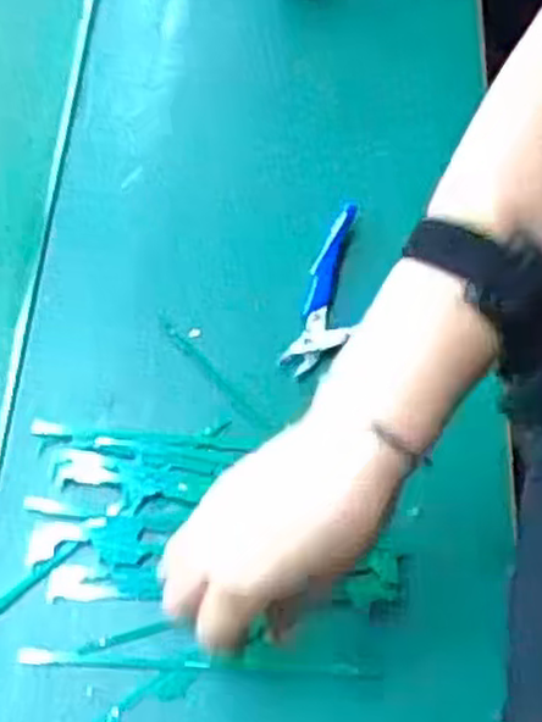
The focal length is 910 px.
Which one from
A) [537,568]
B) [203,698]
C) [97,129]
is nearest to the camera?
[537,568]

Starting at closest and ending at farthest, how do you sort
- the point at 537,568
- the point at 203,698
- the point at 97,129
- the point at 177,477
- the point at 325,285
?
the point at 537,568, the point at 203,698, the point at 177,477, the point at 325,285, the point at 97,129

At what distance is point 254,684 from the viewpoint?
0.477m

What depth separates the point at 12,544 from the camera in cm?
50.5

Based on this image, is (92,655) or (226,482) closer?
(226,482)

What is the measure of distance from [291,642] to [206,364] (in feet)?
0.586

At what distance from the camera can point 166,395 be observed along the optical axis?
1.814 ft

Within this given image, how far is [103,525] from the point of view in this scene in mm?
510

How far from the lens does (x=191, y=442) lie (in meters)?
0.537

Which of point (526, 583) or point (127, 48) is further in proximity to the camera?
point (127, 48)

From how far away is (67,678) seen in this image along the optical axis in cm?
46.8

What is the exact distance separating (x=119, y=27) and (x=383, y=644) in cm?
48.0

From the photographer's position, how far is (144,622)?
1.588 feet

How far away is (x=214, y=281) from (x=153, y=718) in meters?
0.330

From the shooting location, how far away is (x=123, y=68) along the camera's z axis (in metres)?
0.690

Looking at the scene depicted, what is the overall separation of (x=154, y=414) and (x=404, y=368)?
209 mm

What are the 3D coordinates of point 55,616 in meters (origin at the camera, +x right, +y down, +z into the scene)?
(-0.117, 0.139, 0.485)

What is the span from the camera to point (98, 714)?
1.511 ft

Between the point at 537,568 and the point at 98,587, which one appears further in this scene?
the point at 98,587

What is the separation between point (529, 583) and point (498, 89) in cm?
21.5

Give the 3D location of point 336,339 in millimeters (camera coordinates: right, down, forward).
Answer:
(40, -13, 565)

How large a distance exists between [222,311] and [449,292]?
12.12 inches

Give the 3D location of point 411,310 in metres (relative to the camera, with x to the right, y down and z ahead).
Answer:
(0.058, -0.021, 0.381)
